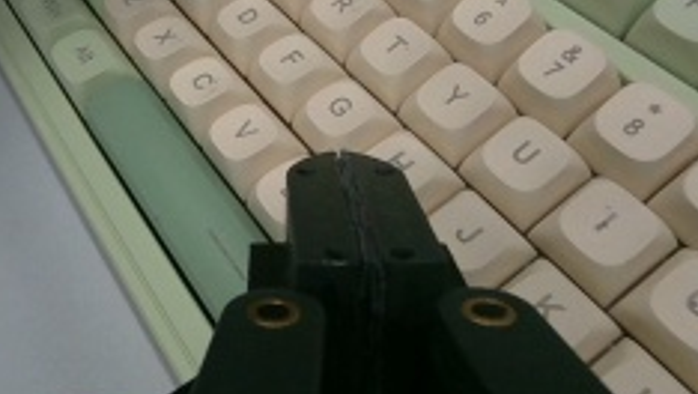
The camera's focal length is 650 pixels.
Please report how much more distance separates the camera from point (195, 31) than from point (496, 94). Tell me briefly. Point (195, 31) sits 2.5 cm further back.
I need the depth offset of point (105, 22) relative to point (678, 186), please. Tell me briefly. Approximately 4.7 cm.
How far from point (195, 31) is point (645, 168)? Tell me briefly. My estimate is 10.4 cm.
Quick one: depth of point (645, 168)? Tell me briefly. About 11.9 cm.
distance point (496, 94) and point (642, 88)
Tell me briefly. Close to 2.6 cm.
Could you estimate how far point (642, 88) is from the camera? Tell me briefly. The camera is 12.5 cm from point (642, 88).
